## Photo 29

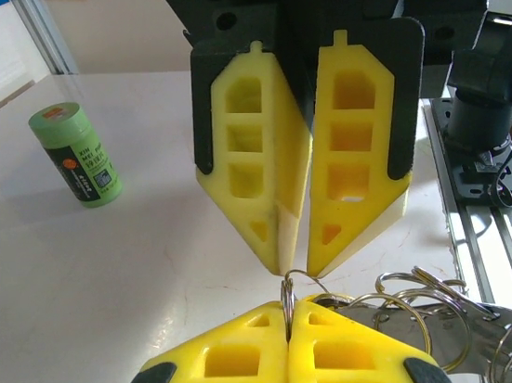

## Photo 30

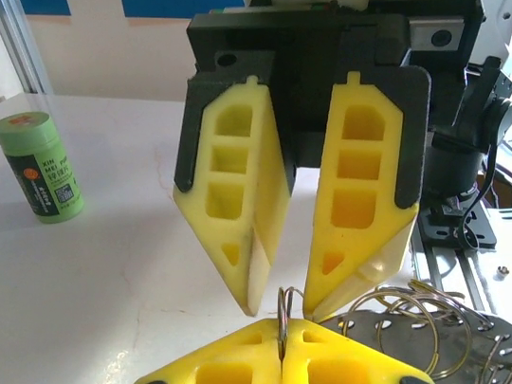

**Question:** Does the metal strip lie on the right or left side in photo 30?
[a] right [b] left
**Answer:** b

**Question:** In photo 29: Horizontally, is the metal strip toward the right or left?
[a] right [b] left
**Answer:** b

